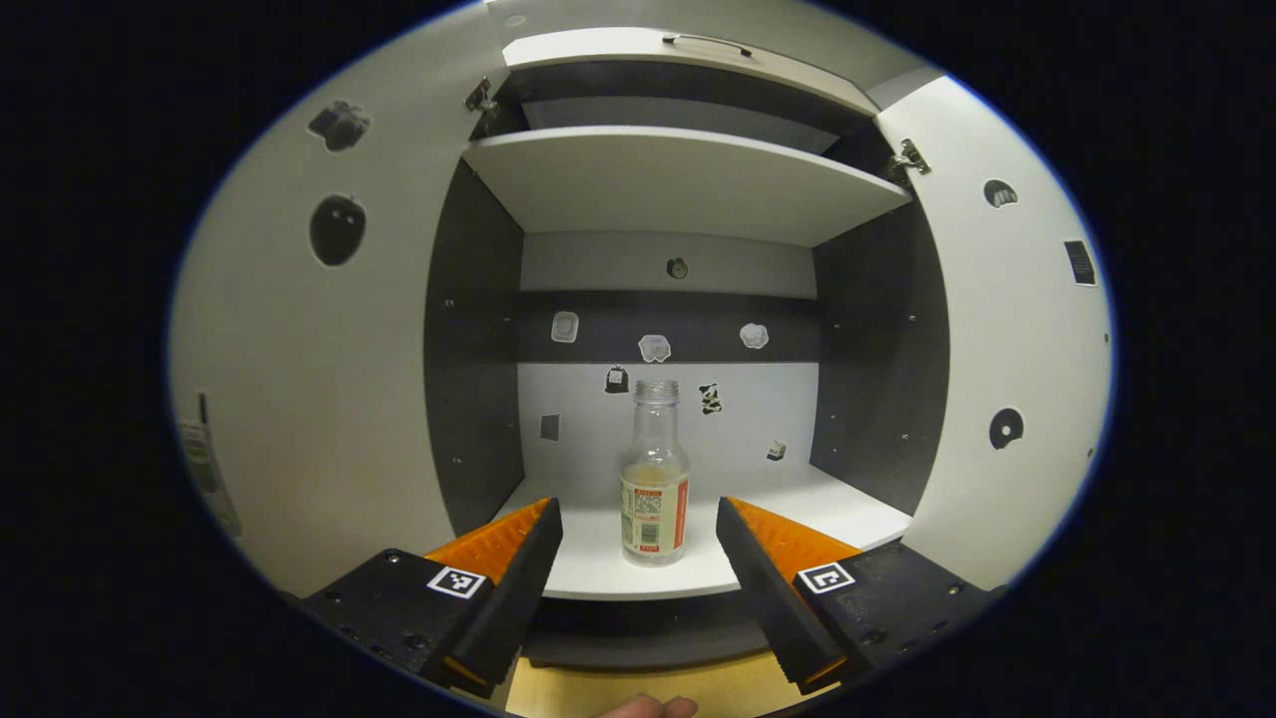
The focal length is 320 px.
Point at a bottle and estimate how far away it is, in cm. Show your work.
Location: (655, 479)
Edges: (621, 472), (688, 472)
Span in pixels = 688 − 621 = 67 px
Physical span ≈ 5.6 cm
Depth = focal length × physical span ÷ span in pixels = 320 × 5.6 ÷ 67 = 26.7 cm
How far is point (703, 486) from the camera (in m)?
0.435
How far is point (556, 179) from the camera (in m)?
0.286
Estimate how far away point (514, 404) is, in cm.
43.2
